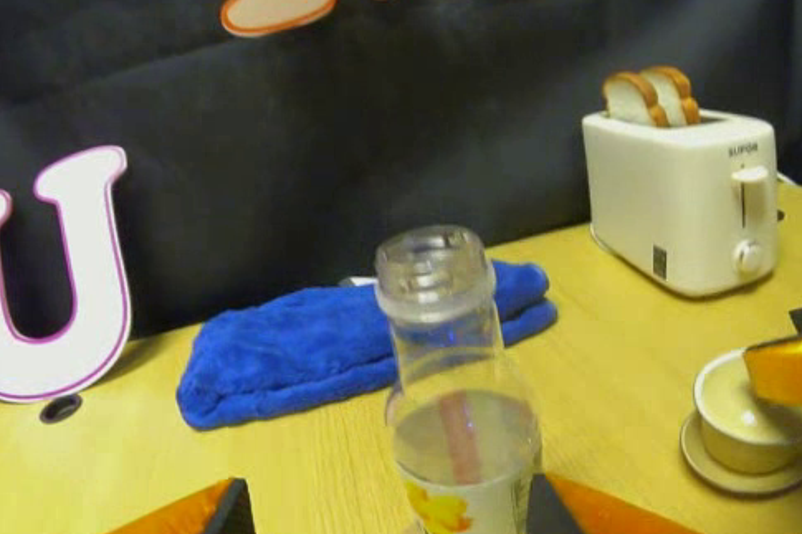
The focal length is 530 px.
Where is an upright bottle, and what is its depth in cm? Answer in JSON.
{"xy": [462, 415], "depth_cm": 15.9}
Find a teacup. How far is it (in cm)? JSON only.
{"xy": [748, 427], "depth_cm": 19.8}
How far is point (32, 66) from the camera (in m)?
0.434
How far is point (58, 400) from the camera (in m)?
0.453
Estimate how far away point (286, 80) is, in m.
0.490
